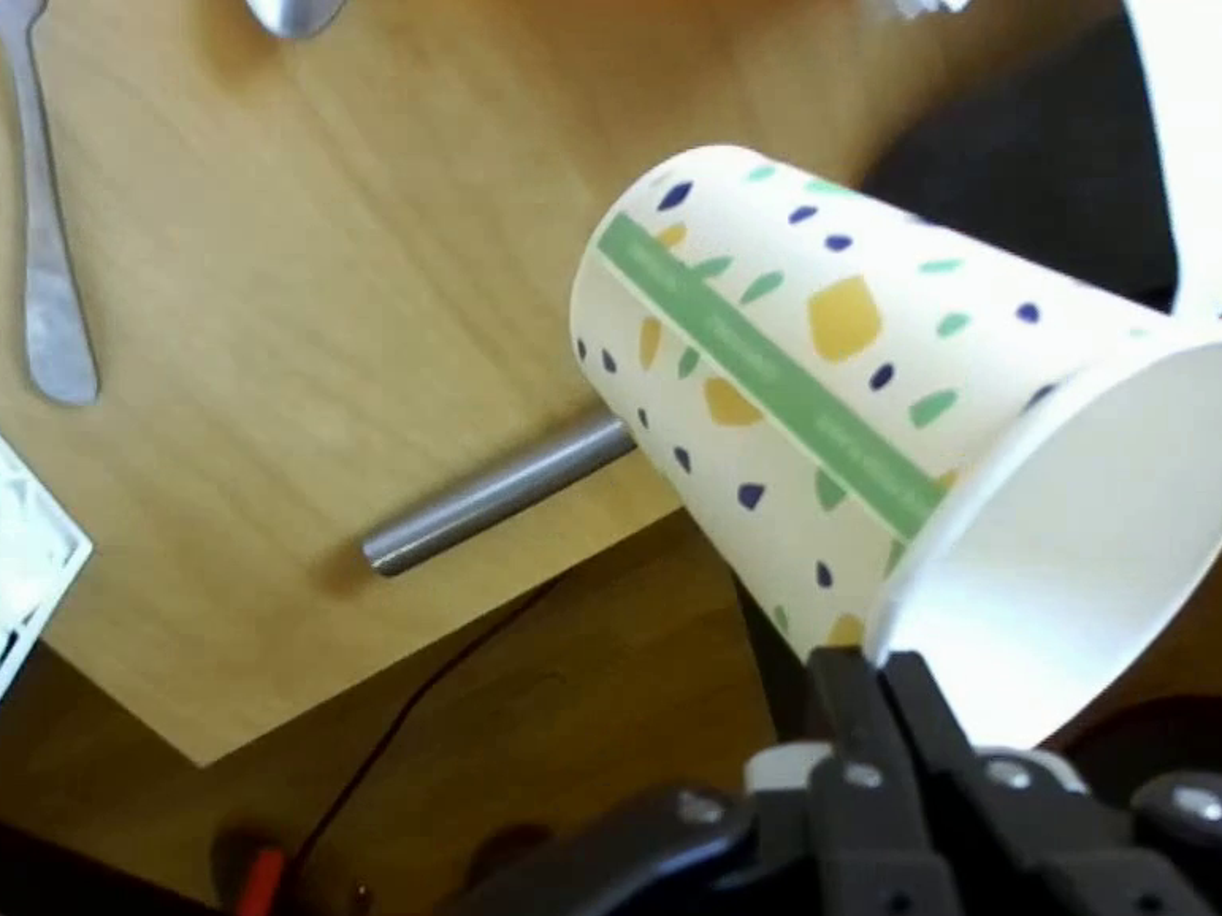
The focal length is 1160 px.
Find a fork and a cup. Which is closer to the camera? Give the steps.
Fork: at (59, 338), depth ~ 42.1 cm
Cup: at (959, 446), depth ~ 15.0 cm
Depths: 15.0 < 42.1
Closer to the camera: cup
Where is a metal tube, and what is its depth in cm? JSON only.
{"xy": [544, 469], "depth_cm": 44.0}
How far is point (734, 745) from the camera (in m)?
1.594
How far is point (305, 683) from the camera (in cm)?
52.8
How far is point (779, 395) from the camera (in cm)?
17.6
